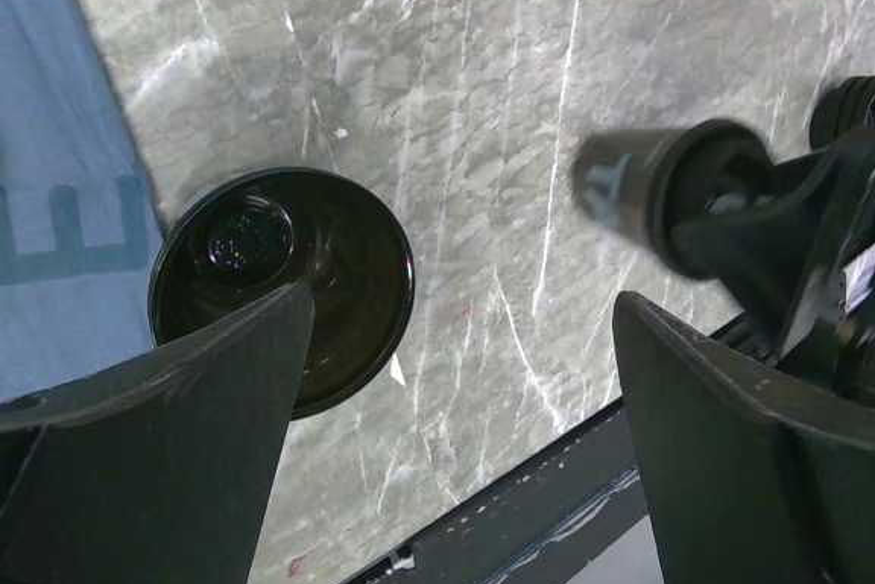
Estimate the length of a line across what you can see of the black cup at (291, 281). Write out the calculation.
True size: about 8.7 cm
Endpoints: (179, 220), (399, 341)
Size in the image = sqrt((399 - 179)^2 + (341 - 220)^2) = 251 px
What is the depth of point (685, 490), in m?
0.10
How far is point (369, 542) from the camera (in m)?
0.36
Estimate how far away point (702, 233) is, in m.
0.28
